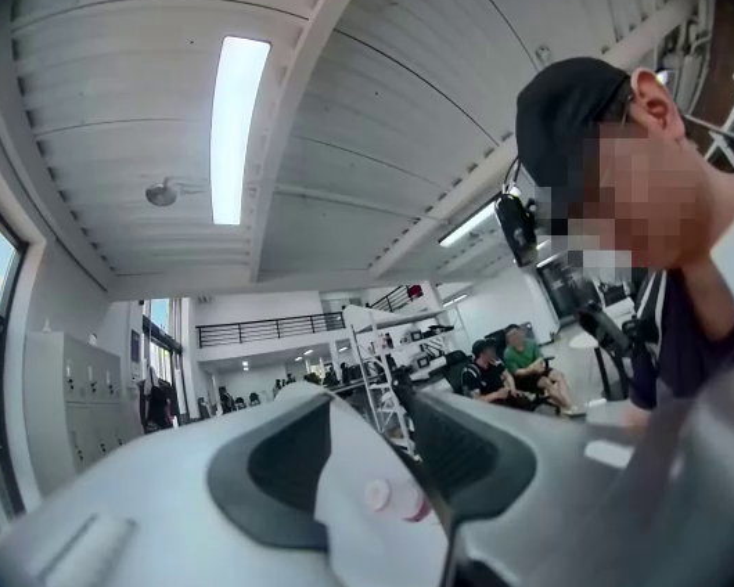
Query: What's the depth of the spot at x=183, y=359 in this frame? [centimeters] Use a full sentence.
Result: The distance from the camera to the spot at x=183, y=359 is 465.4 centimeters.
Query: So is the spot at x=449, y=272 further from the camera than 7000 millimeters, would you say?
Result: no
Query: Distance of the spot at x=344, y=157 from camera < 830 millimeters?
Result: no
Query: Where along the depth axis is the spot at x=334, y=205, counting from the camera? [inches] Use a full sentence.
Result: The spot at x=334, y=205 sits 77.2 inches from the camera.
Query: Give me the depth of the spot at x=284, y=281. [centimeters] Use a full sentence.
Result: The spot at x=284, y=281 has a depth from the camera of 280.2 centimeters.
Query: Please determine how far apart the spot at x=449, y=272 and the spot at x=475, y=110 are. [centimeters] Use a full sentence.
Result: Measured point to point, the spot at x=449, y=272 and the spot at x=475, y=110 are 358.8 centimeters apart.
